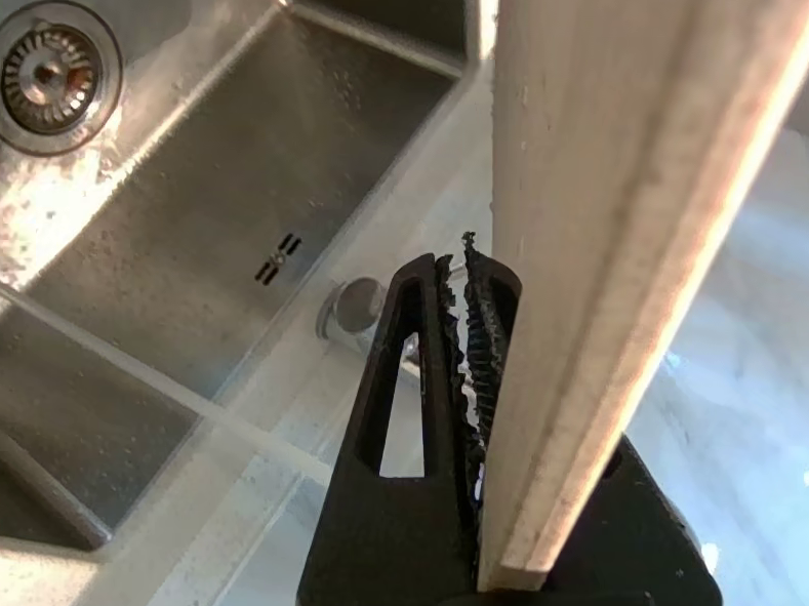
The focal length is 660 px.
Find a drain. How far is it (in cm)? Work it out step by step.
Position in the image: (52, 65)
Endpoints: (50, 1), (50, 154)
Apparent size = 154 - 1 = 153 px
Actual size ~ 11.2 cm
Distance = focal length * actual size / apparent size = 660 * 11.2 / 153 = 48.3 cm
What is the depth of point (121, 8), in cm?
51.3
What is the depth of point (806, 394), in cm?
55.7
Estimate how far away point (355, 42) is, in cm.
63.5
